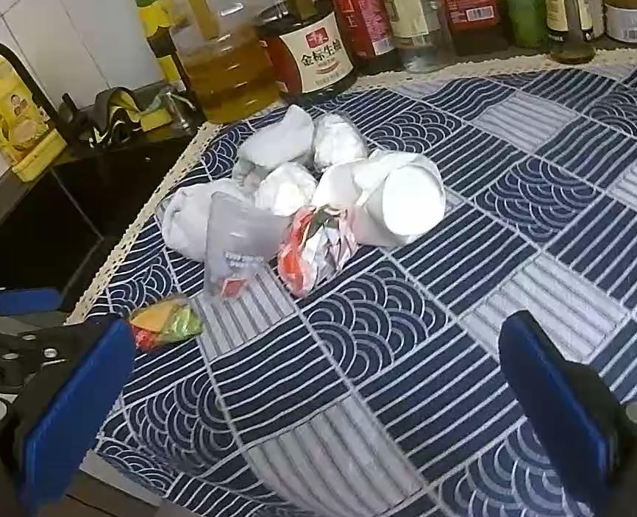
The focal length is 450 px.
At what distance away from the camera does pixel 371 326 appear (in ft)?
0.92

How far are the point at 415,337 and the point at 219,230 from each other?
5.64 inches

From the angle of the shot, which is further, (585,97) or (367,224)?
(585,97)

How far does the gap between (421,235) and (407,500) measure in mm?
182

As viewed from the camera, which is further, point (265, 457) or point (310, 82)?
point (310, 82)

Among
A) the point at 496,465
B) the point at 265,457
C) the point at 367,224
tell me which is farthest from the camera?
the point at 367,224

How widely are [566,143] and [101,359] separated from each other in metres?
0.36

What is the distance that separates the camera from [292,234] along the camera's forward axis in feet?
0.99

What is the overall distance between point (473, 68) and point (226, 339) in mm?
377

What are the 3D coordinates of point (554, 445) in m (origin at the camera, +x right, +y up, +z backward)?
(0.050, -0.042, -0.083)

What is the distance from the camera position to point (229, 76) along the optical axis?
0.52m

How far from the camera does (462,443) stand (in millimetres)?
209

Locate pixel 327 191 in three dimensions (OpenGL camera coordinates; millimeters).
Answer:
(7, 49, -333)

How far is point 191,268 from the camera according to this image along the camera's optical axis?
0.38m

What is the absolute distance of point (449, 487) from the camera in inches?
7.67

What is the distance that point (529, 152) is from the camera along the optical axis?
32.9 cm

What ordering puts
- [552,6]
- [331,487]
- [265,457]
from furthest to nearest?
[552,6] > [265,457] > [331,487]

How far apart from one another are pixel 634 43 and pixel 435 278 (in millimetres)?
380

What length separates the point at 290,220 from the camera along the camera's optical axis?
312 mm

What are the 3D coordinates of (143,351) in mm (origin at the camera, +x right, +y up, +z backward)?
(-133, -74, -324)

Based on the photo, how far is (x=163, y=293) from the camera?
371mm

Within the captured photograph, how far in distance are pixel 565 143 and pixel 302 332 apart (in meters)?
0.25

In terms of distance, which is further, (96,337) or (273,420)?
(273,420)
